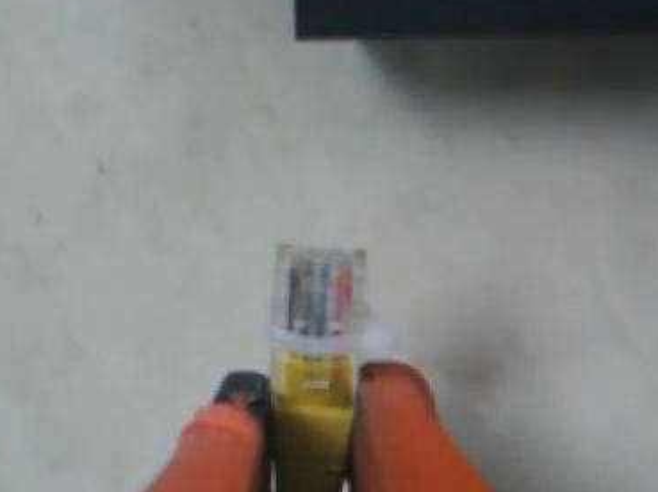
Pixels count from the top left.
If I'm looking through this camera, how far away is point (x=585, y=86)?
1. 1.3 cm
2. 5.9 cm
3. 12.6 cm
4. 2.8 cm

3. 12.6 cm

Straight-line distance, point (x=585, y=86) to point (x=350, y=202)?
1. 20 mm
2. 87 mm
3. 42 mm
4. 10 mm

3. 42 mm

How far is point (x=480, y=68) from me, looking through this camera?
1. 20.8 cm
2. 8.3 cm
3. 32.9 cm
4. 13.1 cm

4. 13.1 cm

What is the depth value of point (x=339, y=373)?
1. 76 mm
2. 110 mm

2. 110 mm

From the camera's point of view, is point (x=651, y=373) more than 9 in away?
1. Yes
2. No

2. No

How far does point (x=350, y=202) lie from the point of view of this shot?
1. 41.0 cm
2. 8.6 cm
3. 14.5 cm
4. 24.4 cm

3. 14.5 cm

